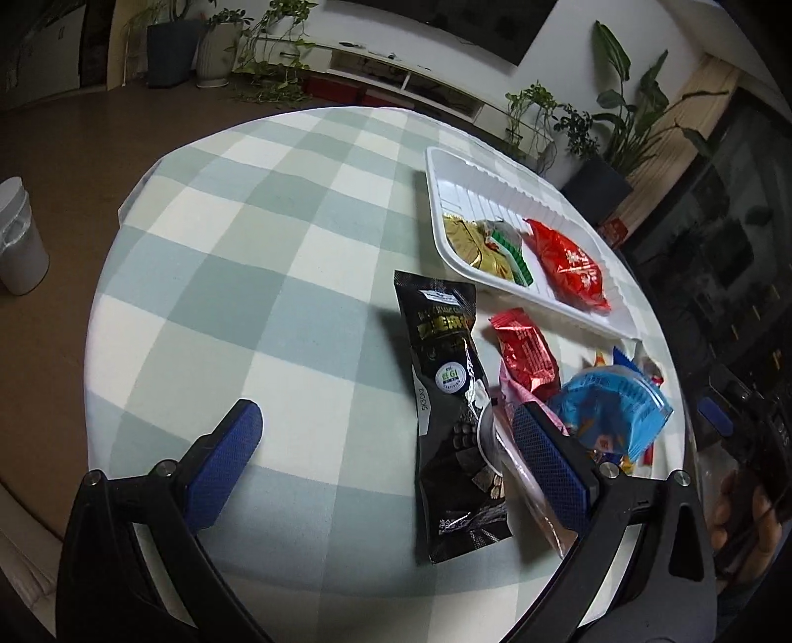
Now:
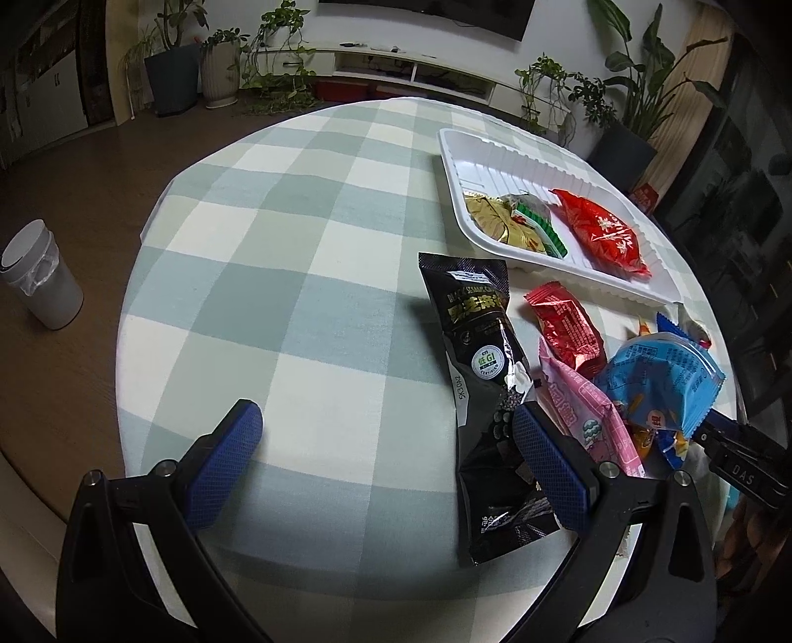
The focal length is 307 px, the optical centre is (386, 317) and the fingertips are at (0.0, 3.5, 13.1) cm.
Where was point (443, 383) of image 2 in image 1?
[407, 393]
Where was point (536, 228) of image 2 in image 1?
[507, 256]
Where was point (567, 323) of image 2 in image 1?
[526, 348]
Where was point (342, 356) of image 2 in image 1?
[315, 360]
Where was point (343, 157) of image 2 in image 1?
[330, 161]
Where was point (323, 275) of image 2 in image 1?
[301, 279]
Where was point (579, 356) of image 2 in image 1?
[535, 380]
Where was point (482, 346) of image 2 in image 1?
[447, 362]
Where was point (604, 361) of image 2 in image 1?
[558, 387]
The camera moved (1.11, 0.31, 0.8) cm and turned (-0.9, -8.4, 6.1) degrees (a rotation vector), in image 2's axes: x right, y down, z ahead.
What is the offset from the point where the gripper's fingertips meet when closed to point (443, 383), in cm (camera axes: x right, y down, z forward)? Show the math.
In image 1: (407, 393)
Lens distortion: small
Without the rotation = (407, 393) rotated by (0.9, 8.4, -6.1) degrees = (461, 384)
Parallax in x = 461 - 443 = 18 px
Pixels from centre = 461 - 386 = 75 px
Depth = (focal length * move right - pixels from centre * move ahead) / parallax = (307 * 1.11 - 75 * 0.8) / 18 = (340.77 - 60) / 18 = 280.77 / 18 = 15.6 cm
Right of the camera = (x - centre x) * depth / focal length = (443 - 386) * 15.6 / 307 = 2.9 cm
Down from the camera = (y - centre y) * depth / focal length = (383 - 317) * 15.6 / 307 = 3.4 cm
From the fingertips = (right, down, depth) - fingertips = (2.9, 3.4, 15.6) - (0.0, 3.5, 13.1) = (2.9, -0.1, 2.5) cm
Between the fingers? no
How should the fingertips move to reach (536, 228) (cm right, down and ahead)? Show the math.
In image 1: (507, 256)
Lens distortion: too large to triangulate
Depth: about 21.5 cm
Right of the camera: about 11.8 cm
Down from the camera: about -7.0 cm
From the fingertips = (right, down, depth) - fingertips = (11.8, -7.0, 21.5) - (0.0, 3.5, 13.1) = (11.8, -10.5, 8.4) cm
Between the fingers? no
